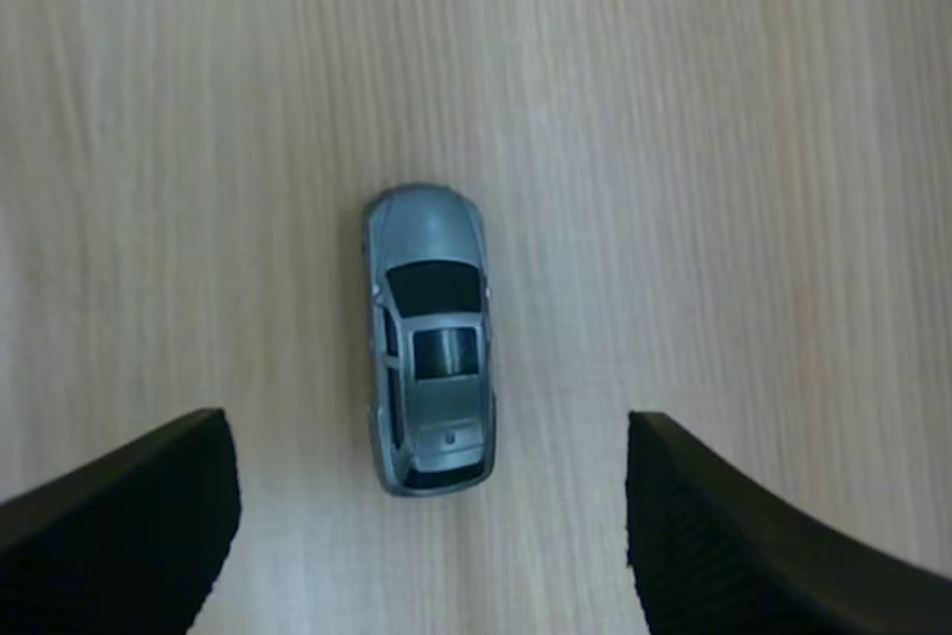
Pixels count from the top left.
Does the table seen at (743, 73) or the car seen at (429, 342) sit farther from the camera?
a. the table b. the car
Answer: a
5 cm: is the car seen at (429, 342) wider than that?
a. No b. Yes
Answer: a
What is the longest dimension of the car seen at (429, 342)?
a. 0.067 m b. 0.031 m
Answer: a
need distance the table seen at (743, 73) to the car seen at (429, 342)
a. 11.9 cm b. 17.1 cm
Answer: a
